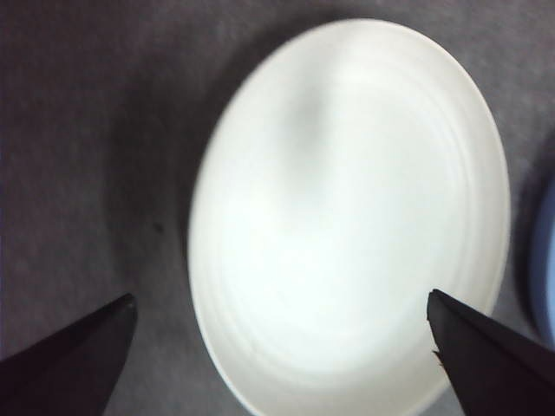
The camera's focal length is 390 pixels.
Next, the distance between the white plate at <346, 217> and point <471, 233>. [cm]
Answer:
I'd say 10.3cm.
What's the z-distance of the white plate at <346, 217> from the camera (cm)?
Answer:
21.7cm, roughly.
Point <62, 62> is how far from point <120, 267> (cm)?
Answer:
My estimate is 8.2cm.
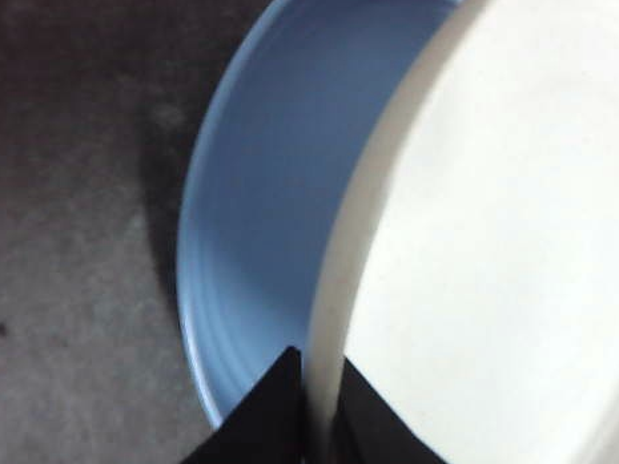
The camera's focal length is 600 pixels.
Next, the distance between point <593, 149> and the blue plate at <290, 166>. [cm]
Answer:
I'd say 8.7cm.
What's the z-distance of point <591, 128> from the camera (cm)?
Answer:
16.6cm, roughly.
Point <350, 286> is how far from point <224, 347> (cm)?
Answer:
My estimate is 9.9cm.
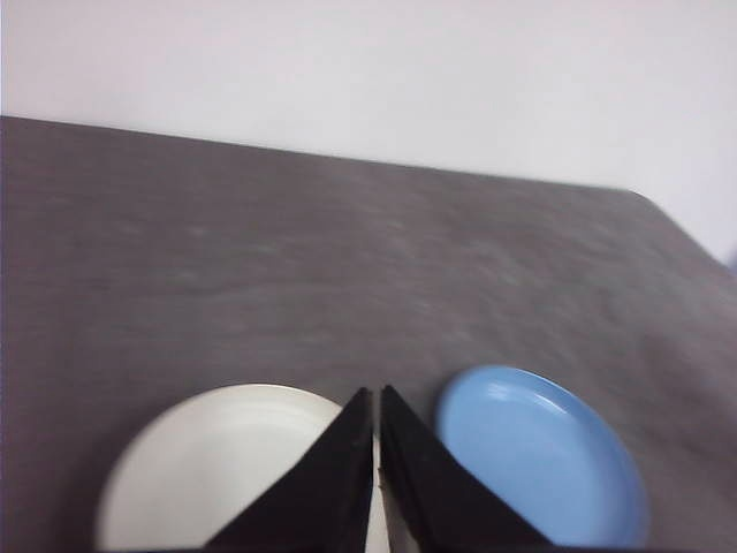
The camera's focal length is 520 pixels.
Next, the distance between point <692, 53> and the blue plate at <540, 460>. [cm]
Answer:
I'd say 81.5cm.
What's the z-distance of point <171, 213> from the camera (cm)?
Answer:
58.6cm, roughly.
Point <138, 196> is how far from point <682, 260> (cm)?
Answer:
My estimate is 91.1cm.
